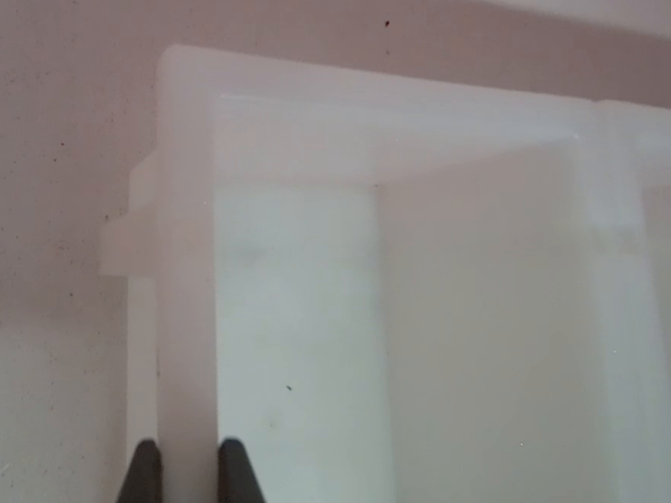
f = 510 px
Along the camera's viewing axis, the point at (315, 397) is 194 millimeters out.
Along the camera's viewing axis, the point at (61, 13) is 149 millimeters out.
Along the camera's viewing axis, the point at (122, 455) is 157 millimeters out.
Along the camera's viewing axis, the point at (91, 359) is 152 millimeters out.
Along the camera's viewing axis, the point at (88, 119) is 153 millimeters out.
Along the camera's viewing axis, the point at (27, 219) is 142 millimeters out.
